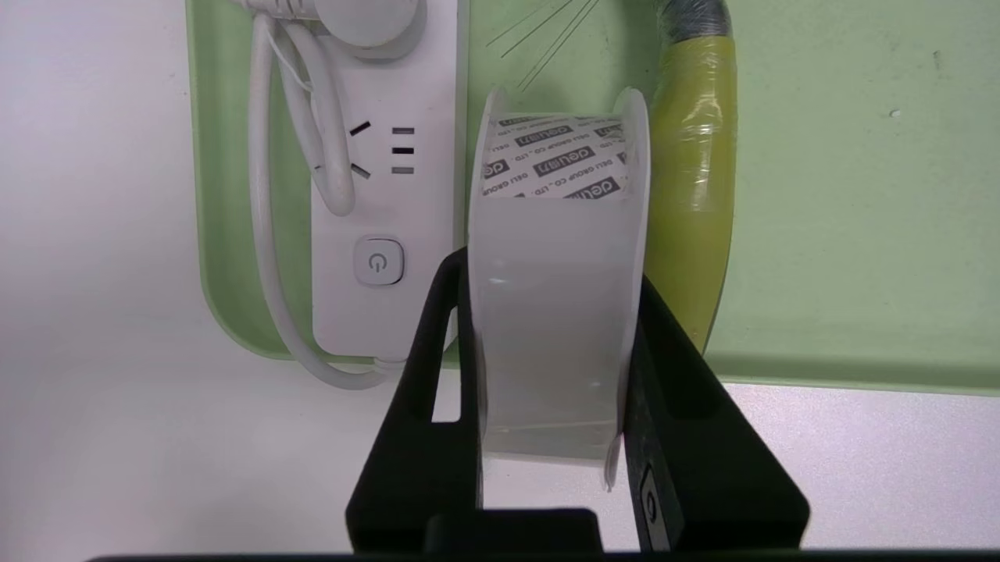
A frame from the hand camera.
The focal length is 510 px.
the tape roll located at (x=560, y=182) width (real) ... 0.04m
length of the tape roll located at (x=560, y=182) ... 0.10m
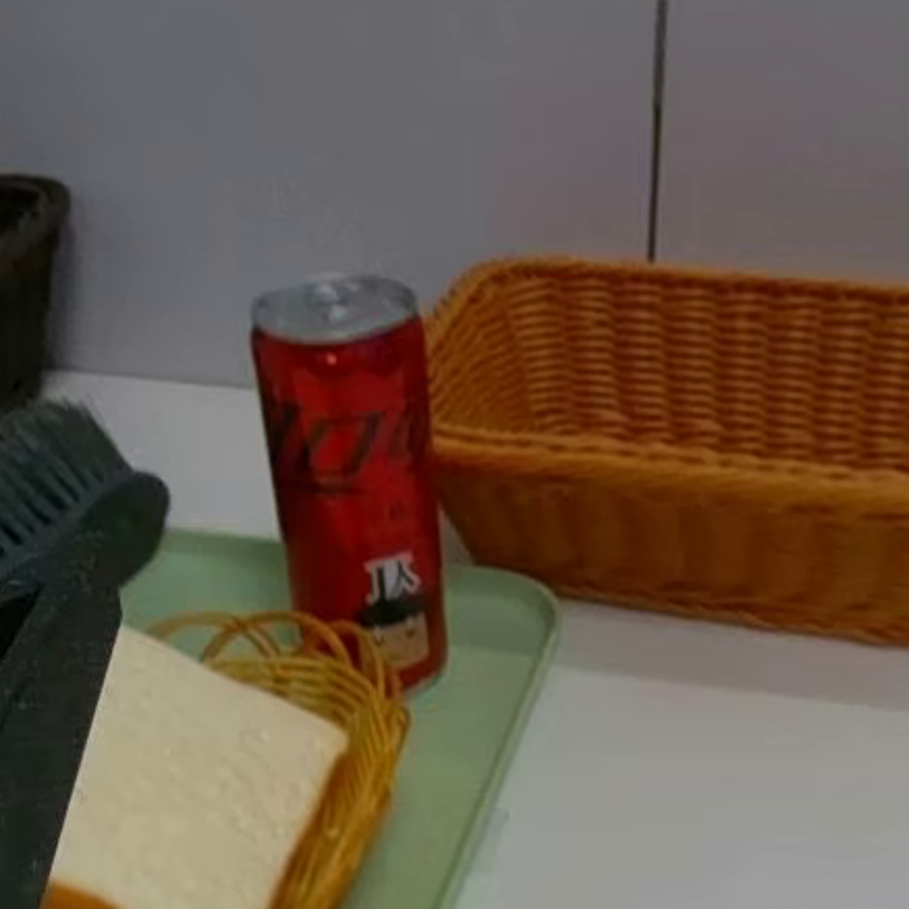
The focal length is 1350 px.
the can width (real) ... 0.05m
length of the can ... 0.12m
